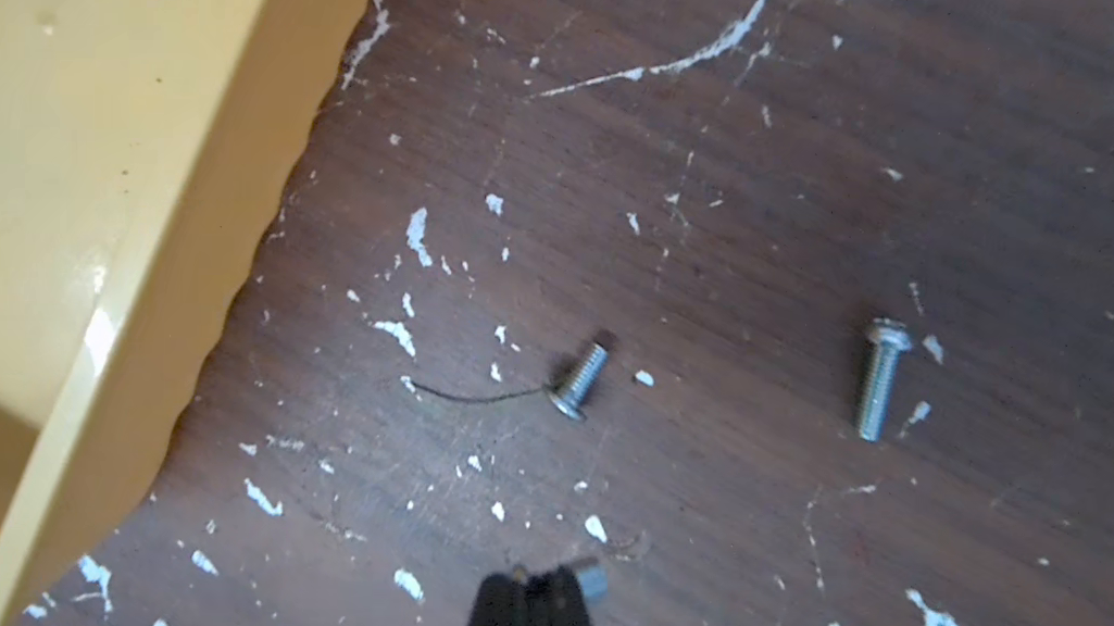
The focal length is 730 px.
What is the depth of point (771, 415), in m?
0.160
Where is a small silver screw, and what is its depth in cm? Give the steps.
Location: (892, 340)
Edges: (858, 429), (895, 322)
Apparent size = √((895 - 858)² + (429 - 322)²) = 113 px
Real size ≈ 2.3 cm
Depth = focal length × real size / apparent size = 730 × 2.3 / 113 = 14.9 cm
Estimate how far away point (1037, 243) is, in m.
0.150
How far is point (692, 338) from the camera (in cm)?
16.1
